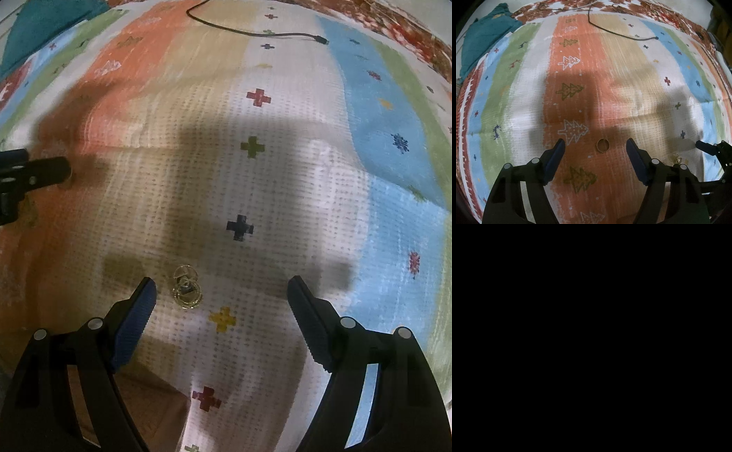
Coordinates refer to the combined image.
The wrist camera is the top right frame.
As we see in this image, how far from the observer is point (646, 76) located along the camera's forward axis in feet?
0.571

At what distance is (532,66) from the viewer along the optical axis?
0.171 meters

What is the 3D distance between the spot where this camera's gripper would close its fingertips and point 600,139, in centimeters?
1.1

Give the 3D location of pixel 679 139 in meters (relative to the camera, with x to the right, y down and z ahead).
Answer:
(0.151, 0.045, 0.142)

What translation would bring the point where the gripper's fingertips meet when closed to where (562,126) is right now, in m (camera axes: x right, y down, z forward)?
(-0.046, -0.017, 0.009)

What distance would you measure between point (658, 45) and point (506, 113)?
39.1cm

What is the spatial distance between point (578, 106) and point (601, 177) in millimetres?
102

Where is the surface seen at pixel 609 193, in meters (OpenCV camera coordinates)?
(0.018, 0.108, 0.113)

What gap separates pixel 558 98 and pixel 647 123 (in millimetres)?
140

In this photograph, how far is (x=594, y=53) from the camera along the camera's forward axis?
0.187m

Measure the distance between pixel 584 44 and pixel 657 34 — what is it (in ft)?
0.906

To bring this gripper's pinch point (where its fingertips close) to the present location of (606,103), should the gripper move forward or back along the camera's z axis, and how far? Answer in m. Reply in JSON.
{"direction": "forward", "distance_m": 0.023}

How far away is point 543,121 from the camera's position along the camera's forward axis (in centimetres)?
13.8

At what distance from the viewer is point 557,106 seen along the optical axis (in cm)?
14.5

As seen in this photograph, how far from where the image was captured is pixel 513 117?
133 millimetres

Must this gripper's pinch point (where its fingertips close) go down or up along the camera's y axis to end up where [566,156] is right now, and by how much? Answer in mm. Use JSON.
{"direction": "down", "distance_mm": 22}

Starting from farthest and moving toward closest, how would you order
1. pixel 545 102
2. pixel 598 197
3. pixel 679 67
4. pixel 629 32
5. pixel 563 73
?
pixel 629 32
pixel 679 67
pixel 563 73
pixel 545 102
pixel 598 197

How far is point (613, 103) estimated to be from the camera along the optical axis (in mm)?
154

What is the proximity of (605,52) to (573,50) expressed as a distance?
65 mm

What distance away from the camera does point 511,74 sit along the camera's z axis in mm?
164

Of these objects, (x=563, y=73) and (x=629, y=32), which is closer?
(x=563, y=73)

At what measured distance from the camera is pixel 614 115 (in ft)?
0.492

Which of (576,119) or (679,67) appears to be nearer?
(576,119)

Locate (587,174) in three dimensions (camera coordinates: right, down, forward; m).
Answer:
(-0.011, 0.078, 0.121)

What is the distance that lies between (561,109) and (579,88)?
1.65 inches

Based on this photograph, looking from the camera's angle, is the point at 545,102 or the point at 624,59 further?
the point at 624,59

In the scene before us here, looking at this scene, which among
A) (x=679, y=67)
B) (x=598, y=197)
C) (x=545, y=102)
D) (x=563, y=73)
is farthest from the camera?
(x=679, y=67)
